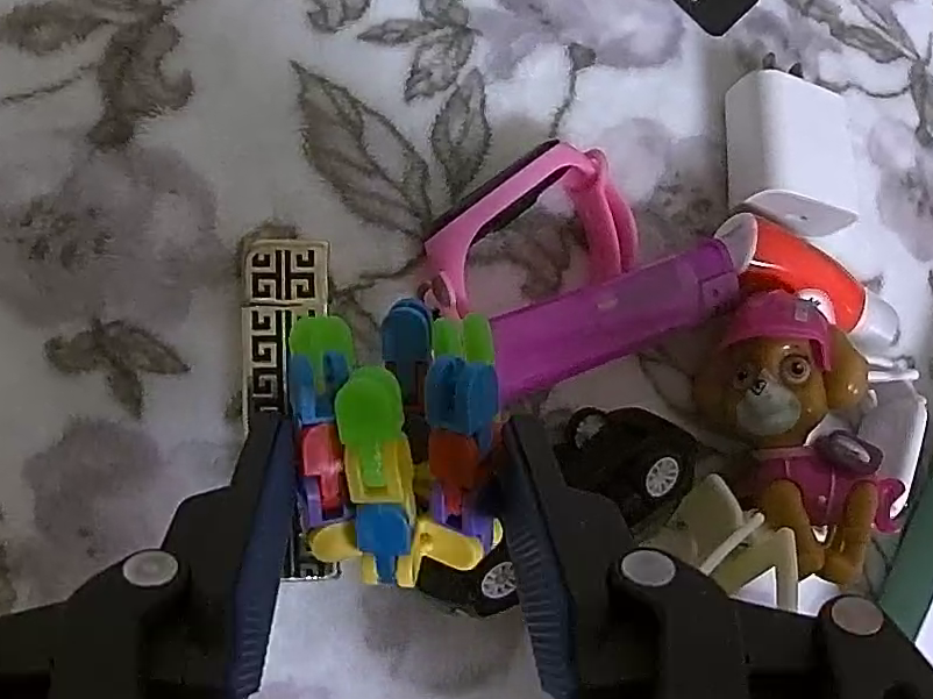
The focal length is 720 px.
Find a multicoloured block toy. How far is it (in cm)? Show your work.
Pixel: (394, 442)
Edges: (297, 452), (494, 435)
Span in the image = sqrt((494 - 297)**2 + (452 - 435)**2) = 198 px
True span ~ 3.2 cm
Distance = focal length * true span / span in the image = 720 * 3.2 / 198 = 11.6 cm
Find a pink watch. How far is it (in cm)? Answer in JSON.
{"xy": [609, 222], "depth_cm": 18.1}
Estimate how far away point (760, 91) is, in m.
0.191
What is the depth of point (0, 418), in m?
0.158
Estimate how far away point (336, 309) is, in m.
0.179
